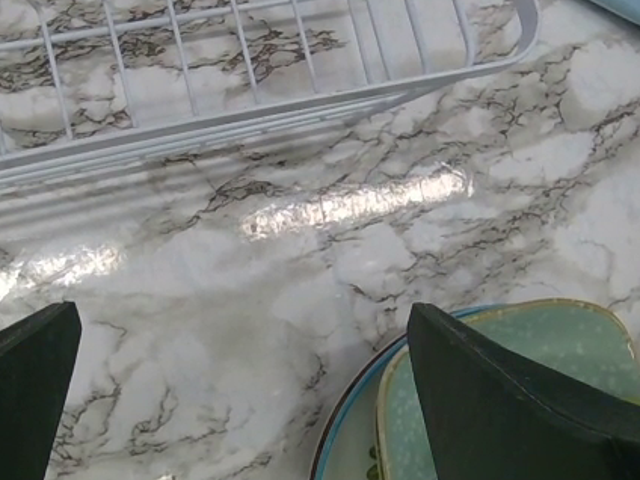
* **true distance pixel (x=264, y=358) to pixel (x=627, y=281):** 22.3 cm
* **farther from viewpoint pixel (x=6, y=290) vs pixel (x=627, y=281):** pixel (x=627, y=281)
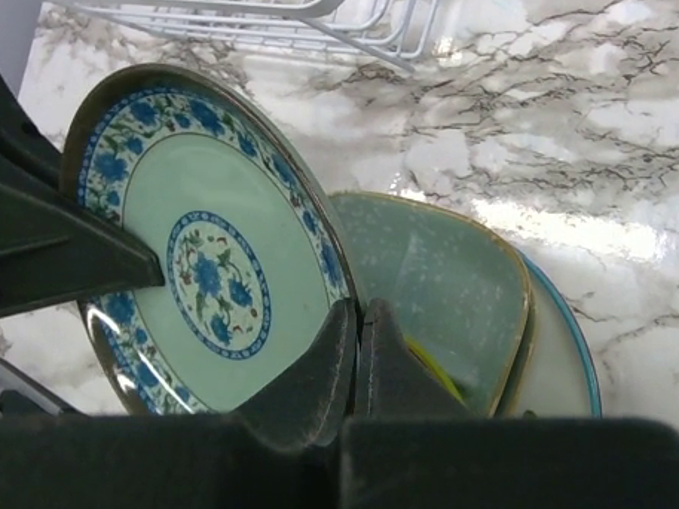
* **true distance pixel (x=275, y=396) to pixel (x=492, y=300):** 18.0 cm
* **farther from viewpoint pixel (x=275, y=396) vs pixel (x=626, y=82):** pixel (x=626, y=82)
